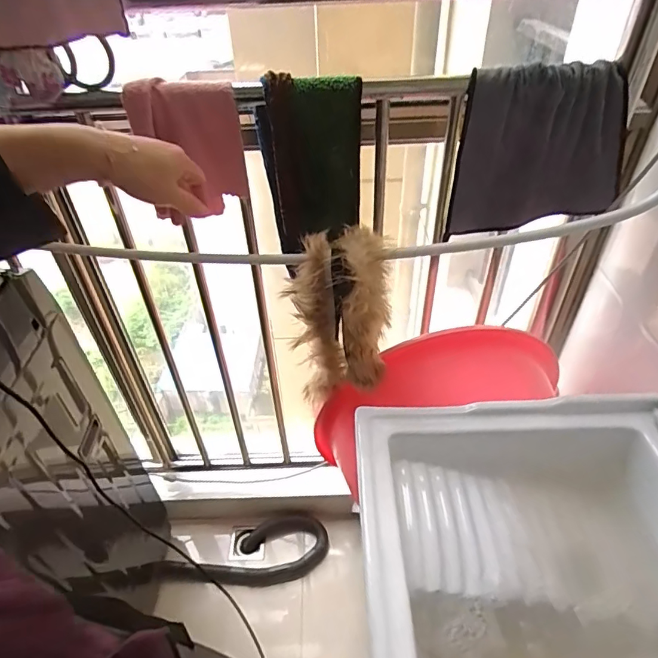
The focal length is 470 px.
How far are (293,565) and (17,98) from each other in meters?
1.251

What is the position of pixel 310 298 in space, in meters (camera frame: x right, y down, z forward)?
(-0.031, -0.050, 0.788)

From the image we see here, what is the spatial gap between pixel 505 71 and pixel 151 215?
160.7 cm

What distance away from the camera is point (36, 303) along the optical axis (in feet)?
2.979

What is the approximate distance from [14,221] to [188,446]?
1.386 m

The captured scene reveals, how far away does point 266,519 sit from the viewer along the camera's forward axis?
4.796 ft

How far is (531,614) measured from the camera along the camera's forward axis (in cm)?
61.3

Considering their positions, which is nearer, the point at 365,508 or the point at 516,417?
the point at 365,508

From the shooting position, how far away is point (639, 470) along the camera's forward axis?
0.694 m

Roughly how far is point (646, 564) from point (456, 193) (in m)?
0.619

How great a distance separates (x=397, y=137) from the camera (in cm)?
80.5

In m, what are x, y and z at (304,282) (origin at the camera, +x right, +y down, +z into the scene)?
(-0.039, -0.075, 0.753)

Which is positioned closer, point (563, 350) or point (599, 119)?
point (599, 119)

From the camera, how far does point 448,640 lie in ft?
1.929

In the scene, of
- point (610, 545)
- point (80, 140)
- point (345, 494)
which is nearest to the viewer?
point (80, 140)

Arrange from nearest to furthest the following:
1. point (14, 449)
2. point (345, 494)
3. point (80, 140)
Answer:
point (80, 140), point (14, 449), point (345, 494)

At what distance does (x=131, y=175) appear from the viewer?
43.5cm

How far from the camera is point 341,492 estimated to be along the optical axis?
4.539ft

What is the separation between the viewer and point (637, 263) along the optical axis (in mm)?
970

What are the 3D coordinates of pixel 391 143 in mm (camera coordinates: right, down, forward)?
(108, -320, 813)

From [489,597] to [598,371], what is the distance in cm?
68.3

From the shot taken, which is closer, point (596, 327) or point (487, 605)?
point (487, 605)

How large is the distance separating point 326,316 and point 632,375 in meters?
0.725
